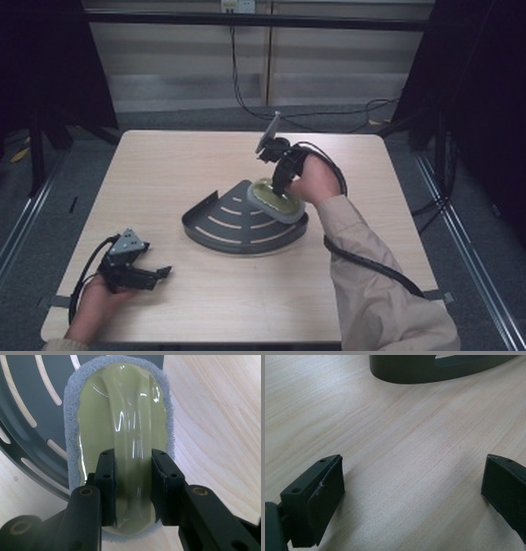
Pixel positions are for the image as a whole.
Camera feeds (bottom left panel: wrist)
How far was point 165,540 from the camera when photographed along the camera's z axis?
9.52 inches

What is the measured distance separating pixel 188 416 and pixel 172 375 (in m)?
0.05

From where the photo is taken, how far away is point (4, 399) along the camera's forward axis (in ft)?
0.65

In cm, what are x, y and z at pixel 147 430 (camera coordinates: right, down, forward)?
(0.9, -1.2, 9.7)

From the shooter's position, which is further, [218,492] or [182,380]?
[218,492]

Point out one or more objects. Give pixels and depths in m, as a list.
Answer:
- slotted tray (21,416): 0.202 m

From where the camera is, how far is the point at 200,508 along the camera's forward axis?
64 mm

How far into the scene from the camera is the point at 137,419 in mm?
96

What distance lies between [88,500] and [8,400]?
0.20 meters

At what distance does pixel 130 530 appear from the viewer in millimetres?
102

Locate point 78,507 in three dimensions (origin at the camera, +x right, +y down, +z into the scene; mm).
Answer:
(-19, 19, 61)

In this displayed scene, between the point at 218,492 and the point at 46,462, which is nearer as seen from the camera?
the point at 46,462

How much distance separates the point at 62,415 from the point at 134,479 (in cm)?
15.3

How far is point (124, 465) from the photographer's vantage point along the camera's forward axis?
94 millimetres

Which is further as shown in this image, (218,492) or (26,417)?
(218,492)

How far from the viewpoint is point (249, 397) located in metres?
0.23

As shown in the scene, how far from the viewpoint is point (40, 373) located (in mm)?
201

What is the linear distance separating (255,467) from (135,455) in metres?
0.22
